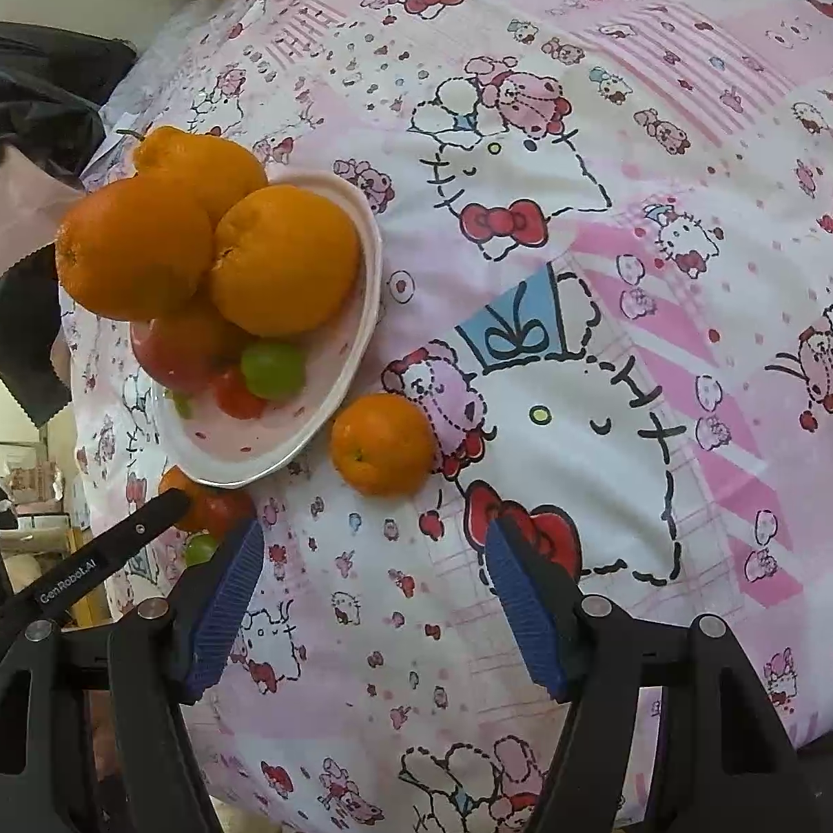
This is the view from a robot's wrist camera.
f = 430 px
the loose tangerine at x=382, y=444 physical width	5 cm
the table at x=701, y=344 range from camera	12 cm
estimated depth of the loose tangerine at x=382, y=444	17 cm
